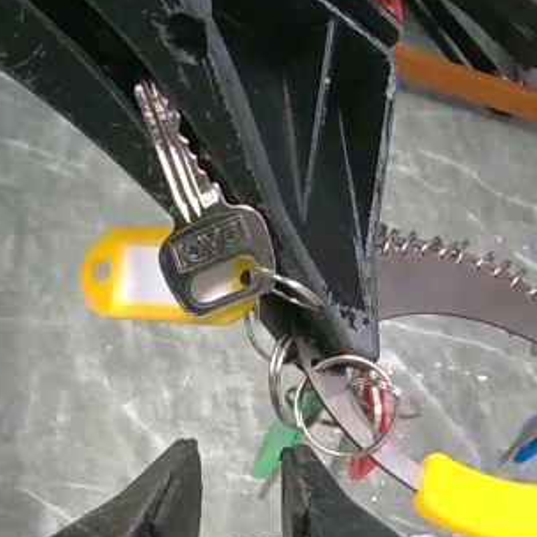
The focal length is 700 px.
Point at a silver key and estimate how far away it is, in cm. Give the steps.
Position in the image: (221, 235)
Edge pixels: (151, 84), (235, 303)
Apparent span = sqrt((235 - 151)^2 + (303 - 84)^2) = 235 px
True span ≈ 5.1 cm
Distance from the camera = focal length * true span / apparent span = 700 * 5.1 / 235 = 15.2 cm
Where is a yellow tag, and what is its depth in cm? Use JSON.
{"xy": [122, 283], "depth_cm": 16.2}
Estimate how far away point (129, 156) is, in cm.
15.8
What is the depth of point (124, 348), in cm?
43.2
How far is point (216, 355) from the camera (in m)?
0.439
